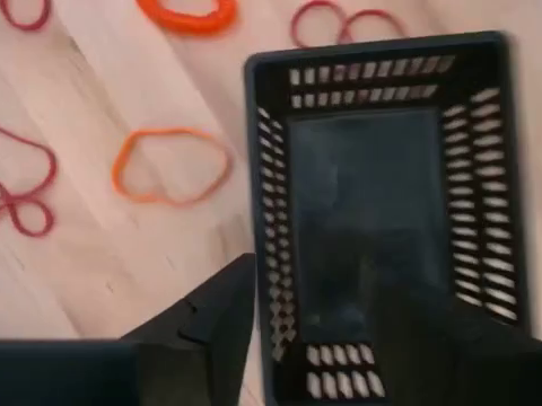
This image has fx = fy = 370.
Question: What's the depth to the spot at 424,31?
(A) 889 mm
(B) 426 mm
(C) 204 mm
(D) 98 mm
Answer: (C) 204 mm

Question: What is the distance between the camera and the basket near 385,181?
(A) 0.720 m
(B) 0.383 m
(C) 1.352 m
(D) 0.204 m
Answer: (D) 0.204 m

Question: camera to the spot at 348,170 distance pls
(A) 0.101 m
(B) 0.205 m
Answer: (B) 0.205 m

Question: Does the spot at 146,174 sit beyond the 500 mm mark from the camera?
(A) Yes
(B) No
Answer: (B) No

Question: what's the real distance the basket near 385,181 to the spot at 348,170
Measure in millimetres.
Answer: 22 mm

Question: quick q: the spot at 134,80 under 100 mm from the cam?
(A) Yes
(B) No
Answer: (B) No

